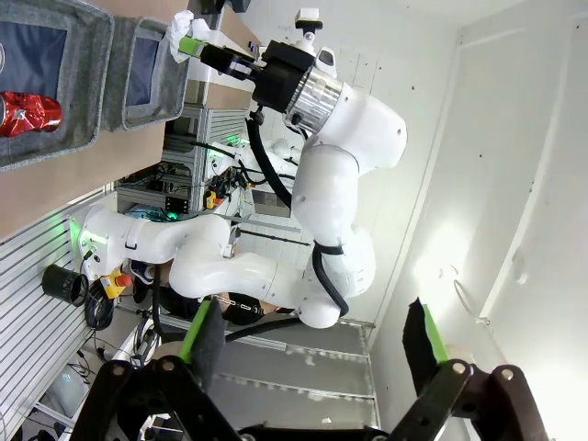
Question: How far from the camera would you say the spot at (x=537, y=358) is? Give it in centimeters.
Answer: 145.0

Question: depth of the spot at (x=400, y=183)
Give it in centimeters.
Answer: 372.7

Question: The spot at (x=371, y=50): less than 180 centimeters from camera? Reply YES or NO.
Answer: NO

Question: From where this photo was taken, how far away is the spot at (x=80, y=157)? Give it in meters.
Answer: 0.532

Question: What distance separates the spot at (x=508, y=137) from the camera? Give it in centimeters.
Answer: 216.1

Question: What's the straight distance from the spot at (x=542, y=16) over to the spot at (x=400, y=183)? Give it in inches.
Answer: 96.0

